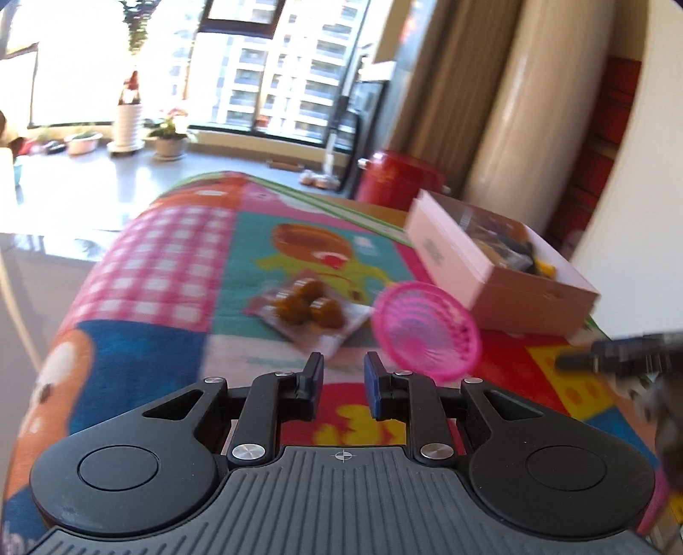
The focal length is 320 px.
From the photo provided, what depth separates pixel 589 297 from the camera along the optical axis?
29.1cm

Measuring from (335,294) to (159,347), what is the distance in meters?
0.152

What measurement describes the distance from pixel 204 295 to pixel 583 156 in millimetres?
1309

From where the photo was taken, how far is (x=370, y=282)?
1.011 feet

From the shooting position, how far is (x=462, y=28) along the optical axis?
796 mm

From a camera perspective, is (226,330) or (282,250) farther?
(282,250)

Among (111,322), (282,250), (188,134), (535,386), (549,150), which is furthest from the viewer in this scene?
(188,134)

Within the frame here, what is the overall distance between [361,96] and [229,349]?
68.36 inches

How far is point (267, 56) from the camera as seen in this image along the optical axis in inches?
85.60

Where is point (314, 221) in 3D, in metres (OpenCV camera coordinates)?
(-0.035, -0.073, 0.390)

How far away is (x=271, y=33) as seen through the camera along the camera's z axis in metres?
2.021

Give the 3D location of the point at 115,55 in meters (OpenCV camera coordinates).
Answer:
(-1.968, -1.950, 1.686)

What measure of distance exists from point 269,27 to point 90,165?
180.8 centimetres

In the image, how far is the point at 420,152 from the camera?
105.9cm

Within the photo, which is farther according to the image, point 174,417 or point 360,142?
point 360,142

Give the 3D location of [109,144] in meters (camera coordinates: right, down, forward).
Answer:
(-1.976, -1.158, 1.987)

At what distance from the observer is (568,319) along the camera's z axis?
0.302m

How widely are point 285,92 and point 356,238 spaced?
262.9 cm

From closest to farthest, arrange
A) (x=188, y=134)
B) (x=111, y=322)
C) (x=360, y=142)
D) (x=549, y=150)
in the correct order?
(x=111, y=322) → (x=549, y=150) → (x=360, y=142) → (x=188, y=134)

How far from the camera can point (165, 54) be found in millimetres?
1918

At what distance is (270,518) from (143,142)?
2.903 metres

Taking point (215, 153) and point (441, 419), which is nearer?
point (441, 419)

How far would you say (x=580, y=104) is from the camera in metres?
0.700
